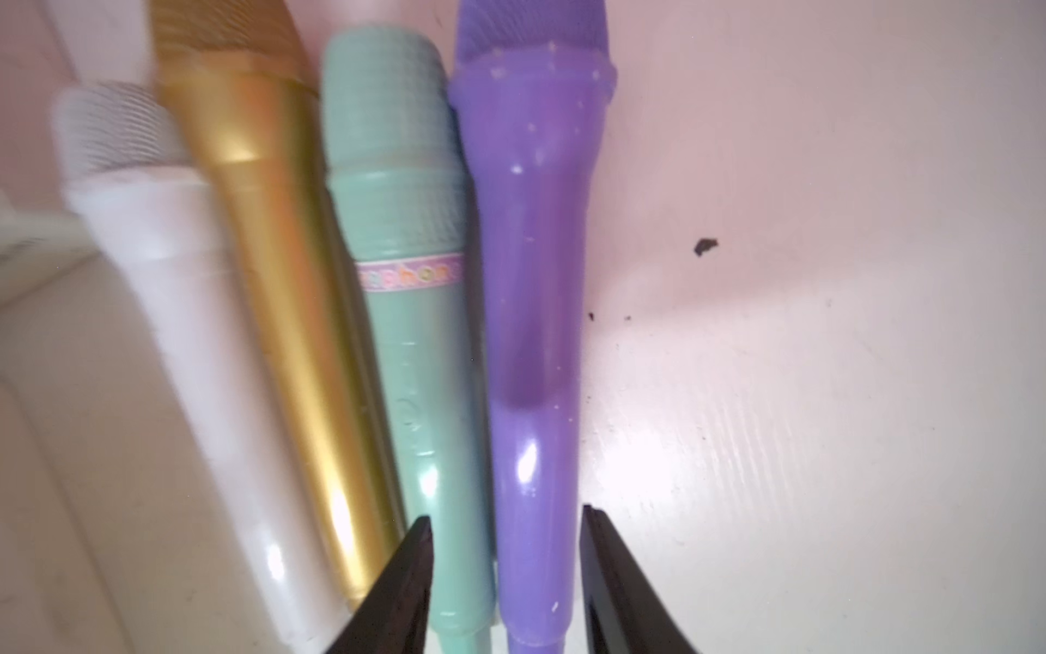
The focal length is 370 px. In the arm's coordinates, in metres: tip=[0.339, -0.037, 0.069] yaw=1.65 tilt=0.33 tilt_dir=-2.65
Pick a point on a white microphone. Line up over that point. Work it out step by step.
White microphone: pixel (136, 189)
Where the gripper would land: (517, 492)
Gap right in the picture ≈ -0.125 m
Gap up in the picture ≈ 0.085 m
Picture right, in the arm's axes = (cos(yaw), sin(yaw)) = (cos(1.65), sin(1.65)) = (-0.079, 0.997)
Picture up, in the arm's axes = (-sin(yaw), cos(yaw)) = (-0.997, -0.079)
Move = gap right × picture right + gap up × picture up = -0.125 × (-0.079, 0.997) + 0.085 × (-0.997, -0.079) = (-0.075, -0.131) m
Target = tip + move = (0.339, -0.037) + (-0.075, -0.131) = (0.264, -0.168) m
Distance to move = √((-0.075)² + (-0.131)²) = 0.151 m
Lined up before the move (within 0.02 m)? 0.151 ≥ 0.02, so no
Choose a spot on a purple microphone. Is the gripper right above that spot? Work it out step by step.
Purple microphone: pixel (535, 76)
Where the gripper would land: (517, 492)
Gap right in the picture ≈ 0.003 m
Gap up in the picture ≈ 0.105 m
Picture right, in the arm's axes = (cos(yaw), sin(yaw)) = (cos(1.65), sin(1.65)) = (-0.079, 0.997)
Picture up, in the arm's axes = (-sin(yaw), cos(yaw)) = (-0.997, -0.079)
Move = gap right × picture right + gap up × picture up = 0.003 × (-0.079, 0.997) + 0.105 × (-0.997, -0.079) = (-0.105, -0.005) m
Target = tip + move = (0.339, -0.037) + (-0.105, -0.005) = (0.234, -0.042) m
Distance to move = √((-0.105)² + (-0.005)²) = 0.105 m
Lined up (within 0.02 m)? 0.105 ≥ 0.02, so no
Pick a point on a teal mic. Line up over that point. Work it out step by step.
Teal mic: pixel (397, 180)
Where the gripper would land: (517, 492)
Gap right in the picture ≈ -0.035 m
Gap up in the picture ≈ 0.086 m
Picture right, in the arm's axes = (cos(yaw), sin(yaw)) = (cos(1.65), sin(1.65)) = (-0.079, 0.997)
Picture up, in the arm's axes = (-sin(yaw), cos(yaw)) = (-0.997, -0.079)
Move = gap right × picture right + gap up × picture up = -0.035 × (-0.079, 0.997) + 0.086 × (-0.997, -0.079) = (-0.083, -0.042) m
Target = tip + move = (0.339, -0.037) + (-0.083, -0.042) = (0.256, -0.079) m
Distance to move = √((-0.083)² + (-0.042)²) = 0.093 m
Lined up before the move (within 0.02 m)? 0.093 ≥ 0.02, so no
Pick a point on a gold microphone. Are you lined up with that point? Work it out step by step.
Gold microphone: pixel (234, 80)
Where the gripper would land: (517, 492)
Gap right in the picture ≈ -0.085 m
Gap up in the picture ≈ 0.113 m
Picture right, in the arm's axes = (cos(yaw), sin(yaw)) = (cos(1.65), sin(1.65)) = (-0.079, 0.997)
Picture up, in the arm's axes = (-sin(yaw), cos(yaw)) = (-0.997, -0.079)
Move = gap right × picture right + gap up × picture up = -0.085 × (-0.079, 0.997) + 0.113 × (-0.997, -0.079) = (-0.106, -0.094) m
Target = tip + move = (0.339, -0.037) + (-0.106, -0.094) = (0.233, -0.131) m
Distance to move = √((-0.106)² + (-0.094)²) = 0.142 m
Lined up (within 0.02 m)? 0.142 ≥ 0.02, so no
